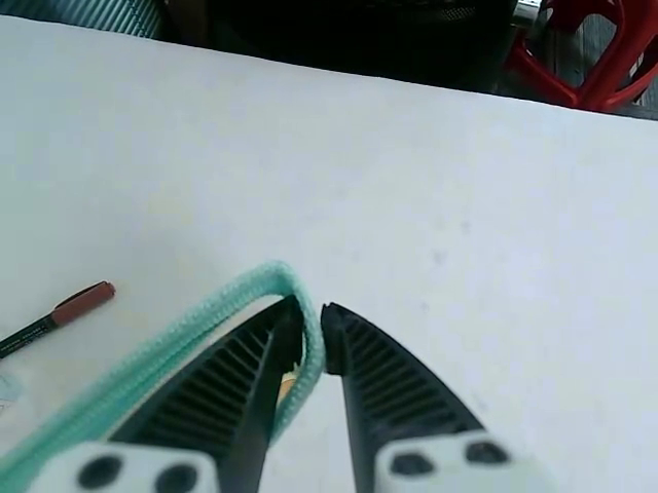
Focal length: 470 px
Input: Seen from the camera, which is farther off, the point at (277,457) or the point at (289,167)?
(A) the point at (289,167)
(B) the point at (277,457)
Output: A
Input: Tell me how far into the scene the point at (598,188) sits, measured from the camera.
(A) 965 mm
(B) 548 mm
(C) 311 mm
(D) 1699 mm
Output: C
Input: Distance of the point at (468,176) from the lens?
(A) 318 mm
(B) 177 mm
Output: A
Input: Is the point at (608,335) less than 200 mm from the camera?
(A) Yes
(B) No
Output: B
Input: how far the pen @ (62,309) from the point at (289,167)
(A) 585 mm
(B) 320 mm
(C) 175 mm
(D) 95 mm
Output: C
